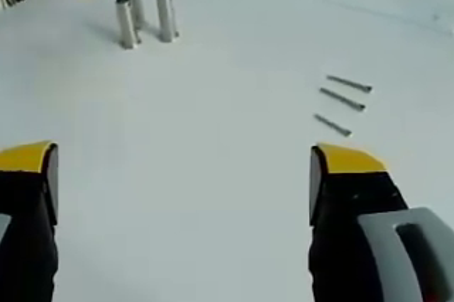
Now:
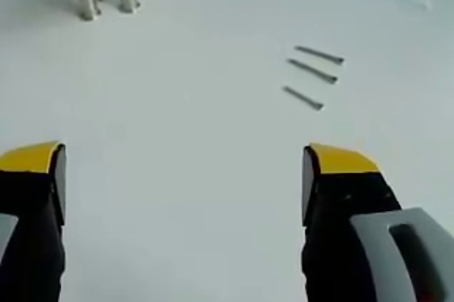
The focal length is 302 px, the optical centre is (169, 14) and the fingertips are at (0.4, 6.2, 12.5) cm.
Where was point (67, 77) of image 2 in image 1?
[106, 102]
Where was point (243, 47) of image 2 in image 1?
[276, 77]
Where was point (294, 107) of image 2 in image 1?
[323, 134]
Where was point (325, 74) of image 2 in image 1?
[354, 102]
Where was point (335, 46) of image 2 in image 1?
[364, 74]
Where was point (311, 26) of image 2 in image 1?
[340, 55]
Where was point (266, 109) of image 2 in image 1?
[294, 137]
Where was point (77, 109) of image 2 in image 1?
[109, 132]
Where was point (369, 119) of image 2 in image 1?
[394, 145]
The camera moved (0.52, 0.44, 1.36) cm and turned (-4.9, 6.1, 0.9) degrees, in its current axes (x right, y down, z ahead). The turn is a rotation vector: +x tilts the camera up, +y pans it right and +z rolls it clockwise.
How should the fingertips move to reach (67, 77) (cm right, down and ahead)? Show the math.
In image 1: (106, 102)
Lens distortion: small
Corrected for the turn = (106, 102) rotated by (4.9, -6.1, -0.9) degrees = (75, 78)
Parallax in x = 75 - 67 = 8 px, too small to triangulate
Depth by eye: about 27.7 cm
Right of the camera: about -9.9 cm
Down from the camera: about 6.1 cm
Offset = (right, down, depth) - fingertips = (-9.9, 6.1, 27.7) - (0.4, 6.2, 12.5) = (-10.3, -0.1, 15.2) cm
Is that point where the fingertips would close? no
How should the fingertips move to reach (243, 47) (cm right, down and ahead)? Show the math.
In image 1: (276, 77)
Lens distortion: small
Corrected for the turn = (276, 77) rotated by (4.9, -6.1, -0.9) degrees = (241, 48)
Parallax in x = 241 - 243 = -2 px, too small to triangulate
Depth by eye: about 29.9 cm
Right of the camera: about 7.5 cm
Down from the camera: about 3.4 cm
Offset = (right, down, depth) - fingertips = (7.5, 3.4, 29.9) - (0.4, 6.2, 12.5) = (7.1, -2.8, 17.4) cm
Is that point where the fingertips would close? no
